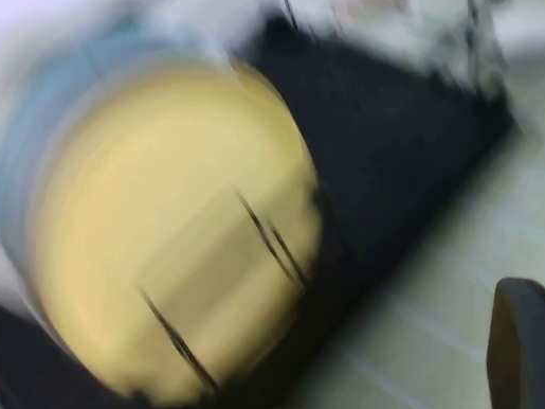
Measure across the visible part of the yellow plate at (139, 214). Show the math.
Actual size: about 18.6 cm
Edge pixels: (103, 104), (254, 363)
Size in the image = sqrt((254 - 103)^2 + (363 - 104)^2) = 300 px
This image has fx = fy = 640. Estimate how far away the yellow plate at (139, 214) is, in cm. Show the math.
Depth = focal length * actual size / size in the image = 640 * 18.6 / 300 = 39.7 cm
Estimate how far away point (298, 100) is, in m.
0.643
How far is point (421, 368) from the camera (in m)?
0.417
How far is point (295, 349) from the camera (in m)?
0.425
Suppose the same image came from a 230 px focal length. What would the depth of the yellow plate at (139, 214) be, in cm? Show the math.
Depth = focal length * actual size / size in the image = 230 * 18.6 / 300 = 14.3 cm
